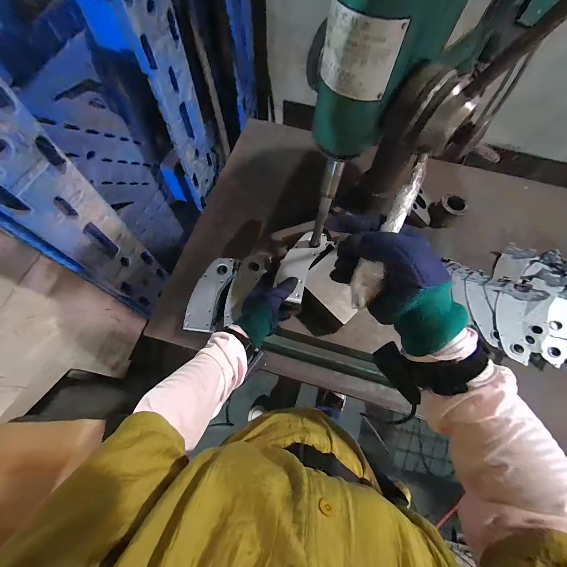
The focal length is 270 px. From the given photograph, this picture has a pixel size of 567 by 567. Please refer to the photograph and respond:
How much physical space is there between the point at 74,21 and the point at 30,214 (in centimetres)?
39.6

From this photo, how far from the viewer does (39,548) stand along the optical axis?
0.182 m

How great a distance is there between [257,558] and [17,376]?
86.8 cm

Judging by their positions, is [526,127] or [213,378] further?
[526,127]

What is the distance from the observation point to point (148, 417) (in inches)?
12.60

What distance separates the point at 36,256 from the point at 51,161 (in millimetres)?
328

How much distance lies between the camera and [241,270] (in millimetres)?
610

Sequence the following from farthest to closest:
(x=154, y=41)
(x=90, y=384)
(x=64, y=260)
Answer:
1. (x=90, y=384)
2. (x=64, y=260)
3. (x=154, y=41)

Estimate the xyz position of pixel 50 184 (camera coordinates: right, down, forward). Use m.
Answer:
(-0.410, -0.173, 0.477)

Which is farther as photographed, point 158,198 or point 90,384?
point 90,384

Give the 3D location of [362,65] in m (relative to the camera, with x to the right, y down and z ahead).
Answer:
(0.069, -0.189, 0.235)

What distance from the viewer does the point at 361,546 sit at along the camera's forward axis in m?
0.200

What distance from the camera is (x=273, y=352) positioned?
1.956 feet

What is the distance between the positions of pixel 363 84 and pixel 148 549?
1.325 feet

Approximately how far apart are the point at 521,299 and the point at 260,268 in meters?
0.632

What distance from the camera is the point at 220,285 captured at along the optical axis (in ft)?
2.008

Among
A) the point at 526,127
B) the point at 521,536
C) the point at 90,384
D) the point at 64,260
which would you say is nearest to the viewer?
the point at 521,536

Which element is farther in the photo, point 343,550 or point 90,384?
point 90,384

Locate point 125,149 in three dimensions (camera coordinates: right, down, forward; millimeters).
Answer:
(-437, -370, 752)

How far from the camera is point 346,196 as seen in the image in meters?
0.712

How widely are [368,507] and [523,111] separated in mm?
1483

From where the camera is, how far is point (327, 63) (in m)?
0.255

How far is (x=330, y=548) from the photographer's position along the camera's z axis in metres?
0.194
